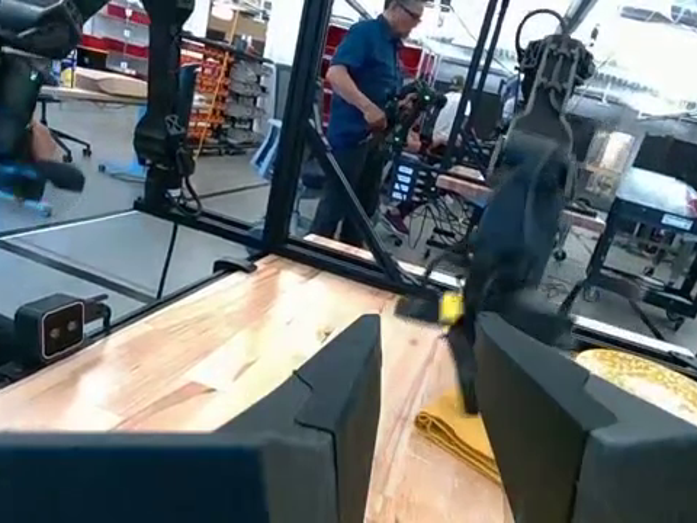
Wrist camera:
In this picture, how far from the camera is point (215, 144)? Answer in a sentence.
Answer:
Point (215, 144) sits about 4712 millimetres away.
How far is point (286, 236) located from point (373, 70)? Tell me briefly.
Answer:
About 1685 millimetres, straight-line.
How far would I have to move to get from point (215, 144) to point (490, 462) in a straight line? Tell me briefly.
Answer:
About 4734 millimetres.
